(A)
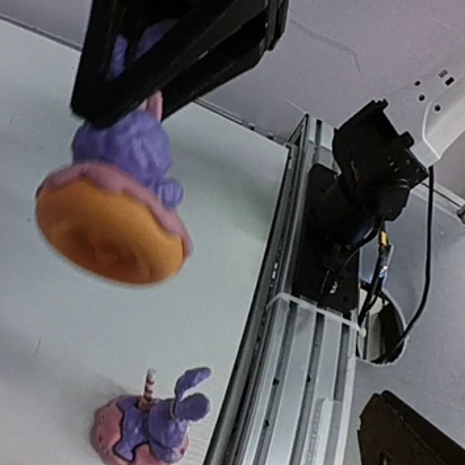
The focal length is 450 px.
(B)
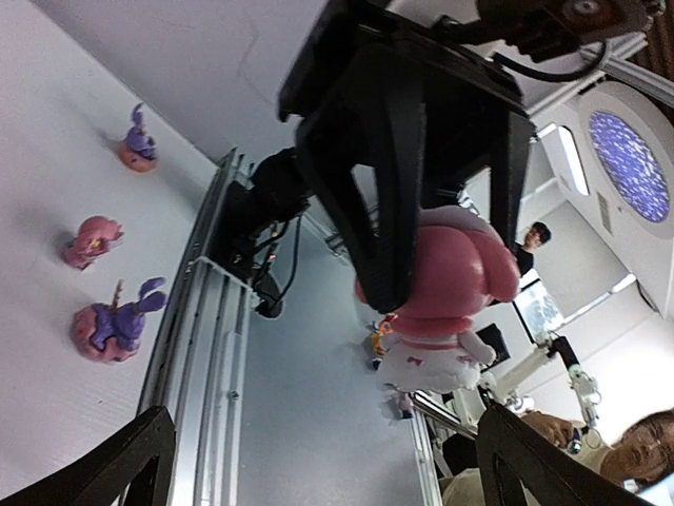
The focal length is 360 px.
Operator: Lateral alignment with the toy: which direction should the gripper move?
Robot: left
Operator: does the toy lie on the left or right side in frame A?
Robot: left
